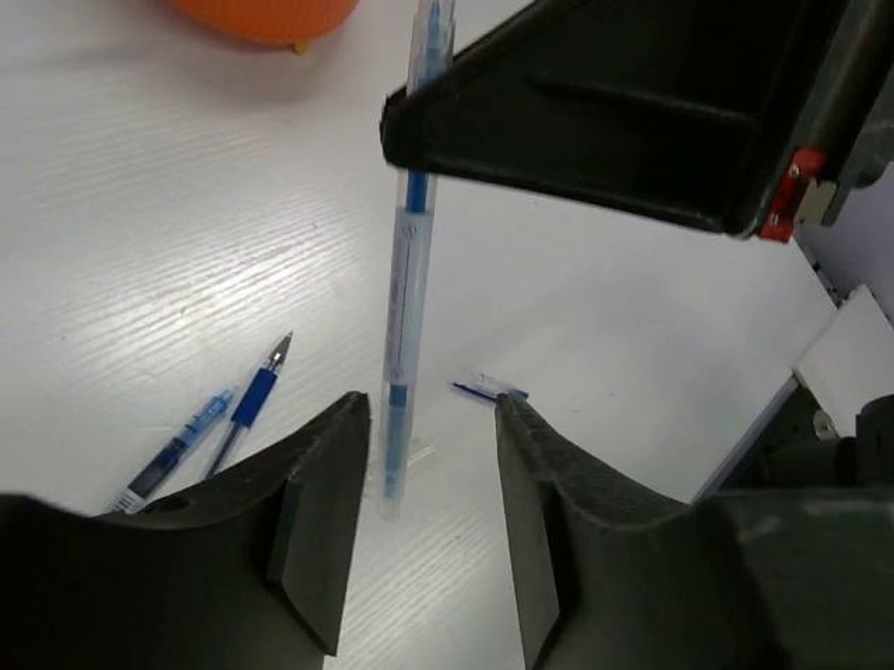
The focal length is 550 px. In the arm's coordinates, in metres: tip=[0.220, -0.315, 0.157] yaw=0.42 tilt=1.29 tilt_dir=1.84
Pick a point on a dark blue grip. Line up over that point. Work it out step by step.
Dark blue grip: pixel (261, 384)
Where the gripper would land: (309, 469)
Error right in the image ≈ -0.028 m
Error up in the image ≈ 0.038 m
Image right, in the arm's axes = (cos(yaw), sin(yaw)) = (cos(0.42), sin(0.42)) = (0.913, 0.408)
Image up, in the arm's axes = (-sin(yaw), cos(yaw)) = (-0.408, 0.913)
Move = error right × image right + error up × image up = -0.028 × (0.913, 0.408) + 0.038 × (-0.408, 0.913) = (-0.041, 0.023) m
New position = tip + move = (0.220, -0.315) + (-0.041, 0.023) = (0.179, -0.292) m
Distance to move = √((-0.041)² + 0.023²) = 0.047 m
Lined up to begin with (within 0.02 m)? 0.047 ≥ 0.02, so no
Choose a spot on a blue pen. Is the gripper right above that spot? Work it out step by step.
Blue pen: pixel (137, 494)
Where the gripper would land: (309, 469)
Error right in the image ≈ -0.073 m
Error up in the image ≈ -0.016 m
Image right, in the arm's axes = (cos(yaw), sin(yaw)) = (cos(0.42), sin(0.42)) = (0.913, 0.408)
Image up, in the arm's axes = (-sin(yaw), cos(yaw)) = (-0.408, 0.913)
Move = error right × image right + error up × image up = -0.073 × (0.913, 0.408) + (-0.016) × (-0.408, 0.913) = (-0.060, -0.044) m
New position = tip + move = (0.220, -0.315) + (-0.060, -0.044) = (0.160, -0.359) m
Distance to move = √((-0.060)² + (-0.044)²) = 0.074 m
Lined up (within 0.02 m)? 0.074 ≥ 0.02, so no
